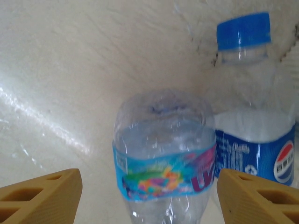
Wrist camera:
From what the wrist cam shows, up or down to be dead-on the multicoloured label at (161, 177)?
down
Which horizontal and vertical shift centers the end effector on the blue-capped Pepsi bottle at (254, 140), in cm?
right 6.2 centimetres, up 0.8 centimetres
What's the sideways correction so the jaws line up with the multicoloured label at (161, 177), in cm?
right 0.7 centimetres
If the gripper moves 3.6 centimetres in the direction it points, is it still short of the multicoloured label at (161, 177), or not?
no
